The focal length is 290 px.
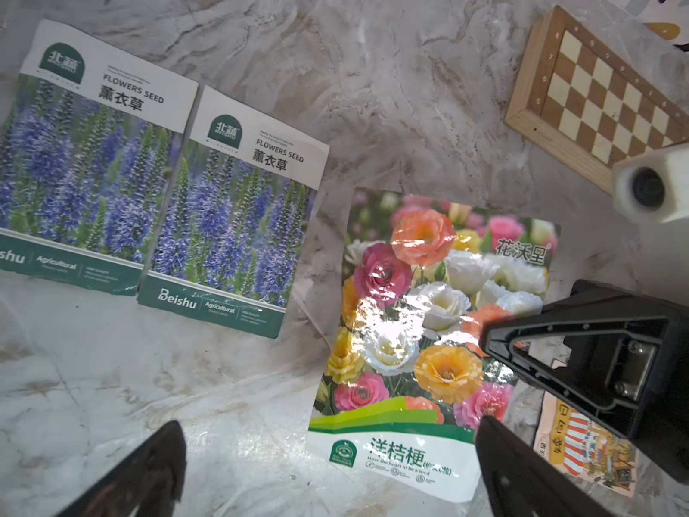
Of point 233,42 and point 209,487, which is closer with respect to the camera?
point 209,487

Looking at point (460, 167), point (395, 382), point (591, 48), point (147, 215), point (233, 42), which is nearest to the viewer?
point (395, 382)

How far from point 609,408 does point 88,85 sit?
1.274 ft

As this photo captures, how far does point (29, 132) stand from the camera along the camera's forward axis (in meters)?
0.201

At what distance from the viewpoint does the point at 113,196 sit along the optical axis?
0.215m

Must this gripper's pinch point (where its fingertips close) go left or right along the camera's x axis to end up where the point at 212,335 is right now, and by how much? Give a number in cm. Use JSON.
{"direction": "left", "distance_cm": 10.5}

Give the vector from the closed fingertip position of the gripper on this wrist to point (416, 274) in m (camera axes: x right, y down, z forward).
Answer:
(0.044, -0.045, 0.073)

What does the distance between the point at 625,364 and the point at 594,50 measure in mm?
364

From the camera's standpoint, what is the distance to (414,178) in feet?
0.992

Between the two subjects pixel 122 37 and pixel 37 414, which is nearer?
pixel 37 414

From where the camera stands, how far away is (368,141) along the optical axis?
0.289m

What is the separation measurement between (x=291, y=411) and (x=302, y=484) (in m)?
0.061

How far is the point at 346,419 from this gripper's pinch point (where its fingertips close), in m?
0.095

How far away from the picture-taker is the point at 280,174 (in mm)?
258

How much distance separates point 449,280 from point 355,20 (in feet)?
0.880

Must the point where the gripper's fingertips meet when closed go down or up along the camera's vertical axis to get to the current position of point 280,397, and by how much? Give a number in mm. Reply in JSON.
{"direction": "down", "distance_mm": 59}

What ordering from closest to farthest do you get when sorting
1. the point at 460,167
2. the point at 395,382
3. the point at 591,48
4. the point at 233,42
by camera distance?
the point at 395,382 < the point at 233,42 < the point at 460,167 < the point at 591,48

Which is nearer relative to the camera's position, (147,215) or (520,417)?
(147,215)

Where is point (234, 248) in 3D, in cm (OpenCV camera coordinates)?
(-9.3, -0.7, 24.1)

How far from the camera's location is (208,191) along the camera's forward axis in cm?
23.8

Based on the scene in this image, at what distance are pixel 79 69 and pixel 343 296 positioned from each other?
255 millimetres

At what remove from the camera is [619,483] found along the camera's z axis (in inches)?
14.39

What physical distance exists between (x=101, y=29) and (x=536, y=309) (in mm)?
359

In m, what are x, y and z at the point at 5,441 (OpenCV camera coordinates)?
(-0.236, 0.119, 0.186)

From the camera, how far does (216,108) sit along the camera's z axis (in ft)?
0.803

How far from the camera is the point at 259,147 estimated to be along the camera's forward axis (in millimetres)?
254

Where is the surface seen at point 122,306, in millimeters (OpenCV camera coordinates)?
(-171, 34, 213)
